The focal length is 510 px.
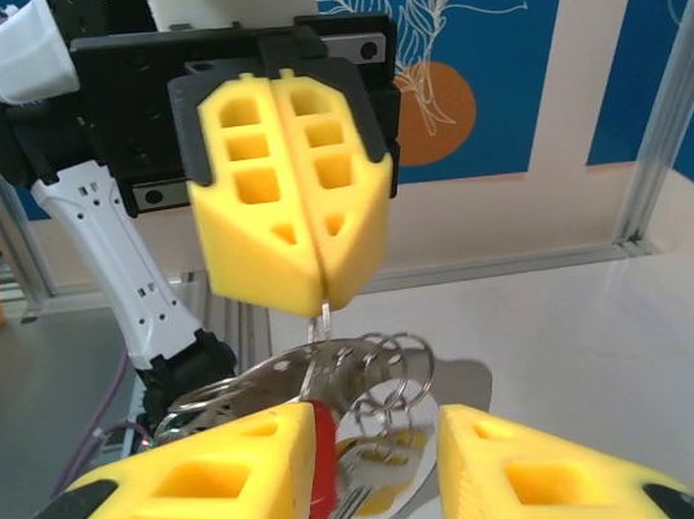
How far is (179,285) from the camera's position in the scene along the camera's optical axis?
0.815m

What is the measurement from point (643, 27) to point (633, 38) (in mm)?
19

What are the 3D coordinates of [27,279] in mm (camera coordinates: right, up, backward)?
(-472, -29, -775)

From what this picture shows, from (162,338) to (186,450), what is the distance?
1.446 ft

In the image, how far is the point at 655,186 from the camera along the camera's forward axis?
0.875 meters

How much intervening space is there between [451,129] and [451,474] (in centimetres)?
73.5

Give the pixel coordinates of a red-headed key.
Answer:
[323, 468]

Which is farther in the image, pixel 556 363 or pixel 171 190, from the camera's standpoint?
pixel 556 363

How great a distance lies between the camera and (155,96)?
153 millimetres

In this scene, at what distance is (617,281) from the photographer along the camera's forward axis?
80.4 cm

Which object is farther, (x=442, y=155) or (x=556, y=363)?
(x=442, y=155)

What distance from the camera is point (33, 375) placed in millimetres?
676

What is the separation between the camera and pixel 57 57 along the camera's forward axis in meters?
0.320

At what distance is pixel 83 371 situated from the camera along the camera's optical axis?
2.231 feet

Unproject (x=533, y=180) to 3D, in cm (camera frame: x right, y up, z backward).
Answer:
(31.7, 13.5, -85.4)

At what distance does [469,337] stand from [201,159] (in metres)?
0.641

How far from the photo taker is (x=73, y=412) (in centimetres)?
62.8

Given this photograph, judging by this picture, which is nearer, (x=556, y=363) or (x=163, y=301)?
(x=163, y=301)
